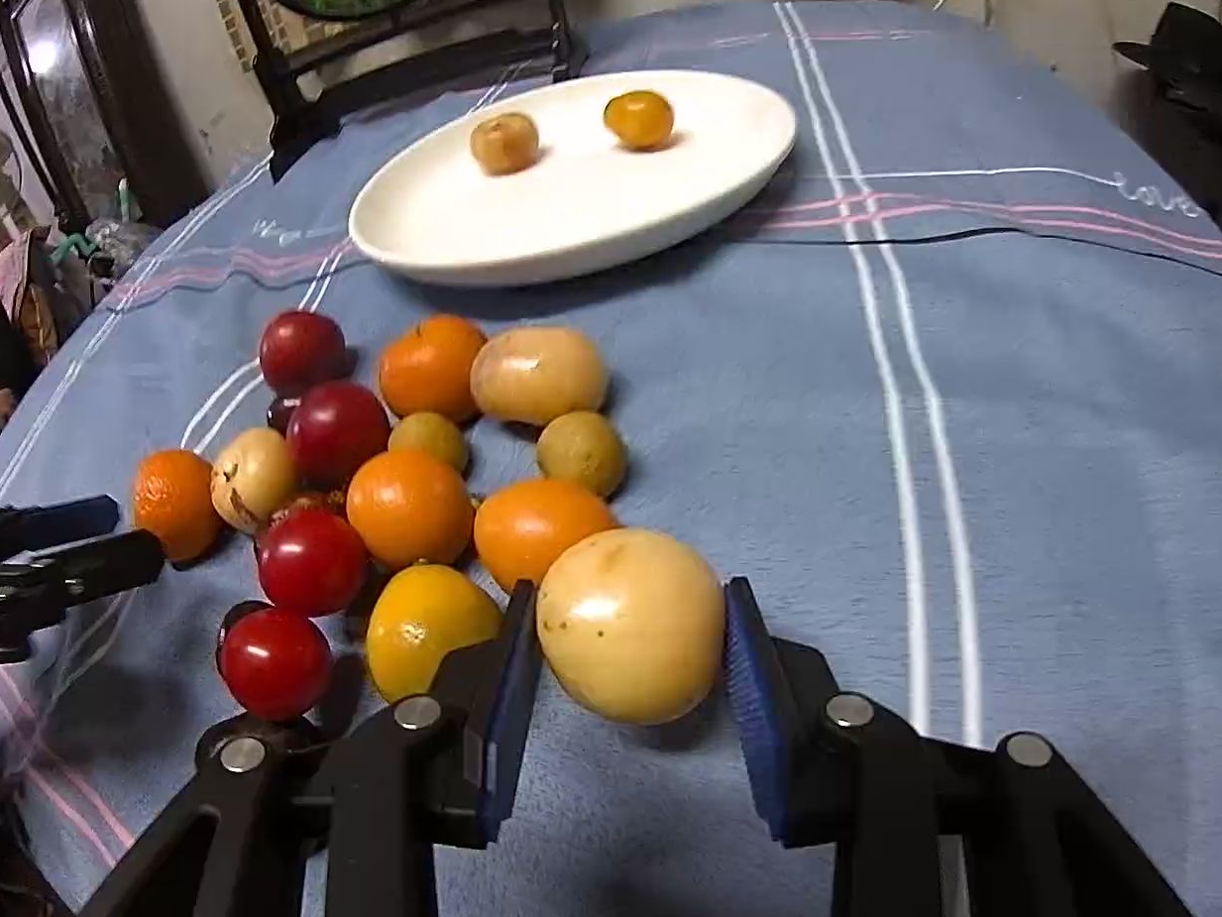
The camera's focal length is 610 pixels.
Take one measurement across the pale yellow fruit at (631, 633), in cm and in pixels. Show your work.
Real span ≈ 3.8 cm
Edges: (631, 527), (631, 725)
Apparent span = 725 - 527 = 198 px
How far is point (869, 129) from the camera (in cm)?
31.1
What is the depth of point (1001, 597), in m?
0.13
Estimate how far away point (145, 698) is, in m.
0.16
